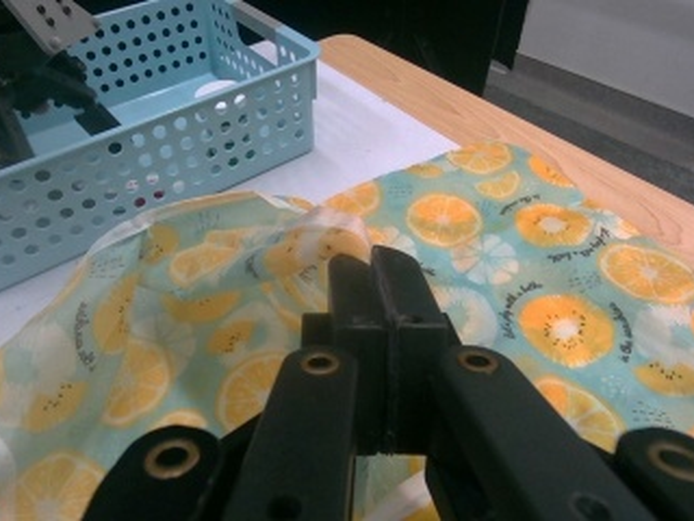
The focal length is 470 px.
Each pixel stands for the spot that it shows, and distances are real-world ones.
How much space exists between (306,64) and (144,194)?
143 mm

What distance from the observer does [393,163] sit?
0.38 metres

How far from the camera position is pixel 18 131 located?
0.28 metres

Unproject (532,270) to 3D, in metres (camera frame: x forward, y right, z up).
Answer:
(0.294, 0.114, -0.006)

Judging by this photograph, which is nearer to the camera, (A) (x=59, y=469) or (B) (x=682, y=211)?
(A) (x=59, y=469)

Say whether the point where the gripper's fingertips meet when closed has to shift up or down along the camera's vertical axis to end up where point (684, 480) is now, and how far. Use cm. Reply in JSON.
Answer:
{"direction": "down", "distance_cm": 1.8}

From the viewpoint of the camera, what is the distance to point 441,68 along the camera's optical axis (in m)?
1.44

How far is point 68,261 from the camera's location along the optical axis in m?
0.32

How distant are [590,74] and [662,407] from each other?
1633mm

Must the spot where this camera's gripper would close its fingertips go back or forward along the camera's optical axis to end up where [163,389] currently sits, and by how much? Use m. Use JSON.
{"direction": "forward", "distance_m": 0.117}

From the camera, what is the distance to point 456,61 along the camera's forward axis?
1.39 m

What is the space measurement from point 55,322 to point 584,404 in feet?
0.82

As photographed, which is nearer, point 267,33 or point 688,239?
point 688,239

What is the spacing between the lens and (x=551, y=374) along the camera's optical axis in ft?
0.82

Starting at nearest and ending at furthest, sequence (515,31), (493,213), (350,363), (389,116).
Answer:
1. (350,363)
2. (493,213)
3. (389,116)
4. (515,31)

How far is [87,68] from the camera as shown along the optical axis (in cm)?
42.1

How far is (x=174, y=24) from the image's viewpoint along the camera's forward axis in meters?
0.45

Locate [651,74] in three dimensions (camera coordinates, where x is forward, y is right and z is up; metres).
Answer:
(1.425, 0.901, 0.550)

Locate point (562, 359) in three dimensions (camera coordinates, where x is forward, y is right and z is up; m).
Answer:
(0.256, 0.115, -0.053)

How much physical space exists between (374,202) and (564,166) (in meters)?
0.17

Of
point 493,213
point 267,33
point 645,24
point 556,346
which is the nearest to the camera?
point 556,346

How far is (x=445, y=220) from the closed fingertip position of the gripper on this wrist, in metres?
0.23

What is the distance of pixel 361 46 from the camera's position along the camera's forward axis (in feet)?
1.86

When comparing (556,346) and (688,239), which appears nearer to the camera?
(556,346)

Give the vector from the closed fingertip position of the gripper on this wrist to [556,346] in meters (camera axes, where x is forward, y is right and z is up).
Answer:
(0.148, 0.110, -0.040)

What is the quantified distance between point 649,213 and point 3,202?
1.415 feet

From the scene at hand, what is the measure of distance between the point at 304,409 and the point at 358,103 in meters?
0.41
